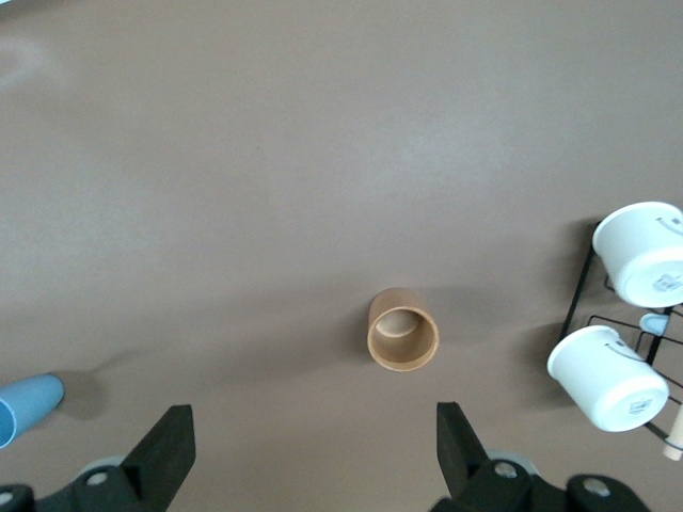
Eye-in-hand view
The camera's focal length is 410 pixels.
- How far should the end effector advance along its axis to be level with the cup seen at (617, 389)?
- 10.0 inches
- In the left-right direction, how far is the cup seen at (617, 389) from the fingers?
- 11.9 inches right
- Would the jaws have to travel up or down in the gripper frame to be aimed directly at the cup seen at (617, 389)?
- down
